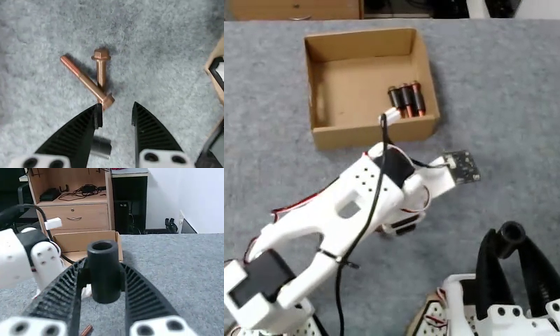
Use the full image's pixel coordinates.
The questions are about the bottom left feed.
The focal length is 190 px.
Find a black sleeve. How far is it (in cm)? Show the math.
Pixel: (102, 270)
Edge pixels: (90, 274), (122, 268)
Apparent span = sqrt((122 - 90)^2 + (274 - 268)^2) = 33 px
Real span ≈ 2.1 cm
Distance = focal length * real span / apparent span = 190 * 2.1 / 33 = 12.1 cm
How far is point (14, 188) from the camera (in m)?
1.502
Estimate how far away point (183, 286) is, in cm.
42.8
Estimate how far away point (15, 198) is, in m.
1.556
